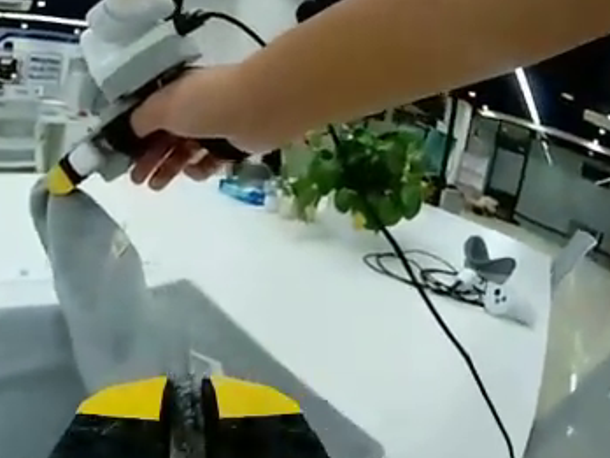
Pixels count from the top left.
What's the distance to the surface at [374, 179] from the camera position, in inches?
Roughly 33.3 inches
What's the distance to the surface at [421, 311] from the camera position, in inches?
Roughly 25.4 inches
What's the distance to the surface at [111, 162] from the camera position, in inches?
Roughly 9.9 inches
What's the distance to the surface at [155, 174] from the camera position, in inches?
Roughly 11.5 inches
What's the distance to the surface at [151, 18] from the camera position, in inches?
Roughly 8.2 inches
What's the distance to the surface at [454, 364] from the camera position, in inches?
Roughly 19.5 inches
